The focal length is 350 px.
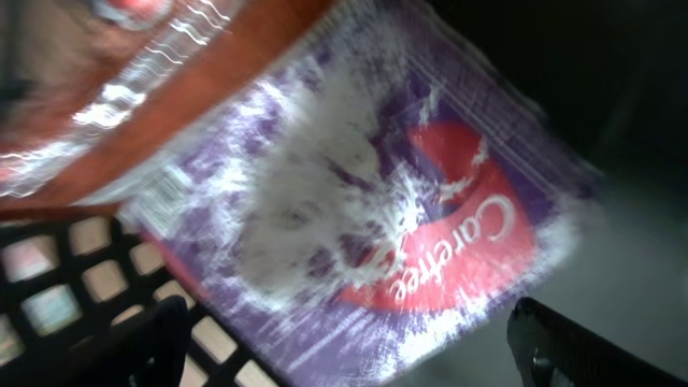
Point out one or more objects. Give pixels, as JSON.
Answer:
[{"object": "orange-red packet", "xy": [162, 87]}, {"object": "purple packet", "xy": [355, 204]}]

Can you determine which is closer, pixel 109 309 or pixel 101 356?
pixel 101 356

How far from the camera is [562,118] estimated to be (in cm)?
11.5

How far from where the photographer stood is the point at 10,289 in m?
0.142

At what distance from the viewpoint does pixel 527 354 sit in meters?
0.086

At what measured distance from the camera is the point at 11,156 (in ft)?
0.278

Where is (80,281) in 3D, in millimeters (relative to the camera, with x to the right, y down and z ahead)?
(-126, 41, 163)

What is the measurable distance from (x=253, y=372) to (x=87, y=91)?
0.172m

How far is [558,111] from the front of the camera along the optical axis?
11.4 centimetres

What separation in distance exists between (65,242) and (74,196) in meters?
0.073

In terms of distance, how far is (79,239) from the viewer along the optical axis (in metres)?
0.161

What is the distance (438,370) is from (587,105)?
0.440 feet

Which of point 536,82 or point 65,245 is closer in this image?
point 536,82

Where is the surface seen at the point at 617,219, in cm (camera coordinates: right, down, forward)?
(9.3, 0.9, 11.8)

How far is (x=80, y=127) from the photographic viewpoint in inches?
3.23

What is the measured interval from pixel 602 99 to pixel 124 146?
5.55 inches

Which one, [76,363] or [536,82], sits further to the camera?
[536,82]

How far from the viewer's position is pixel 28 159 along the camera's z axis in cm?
8.5
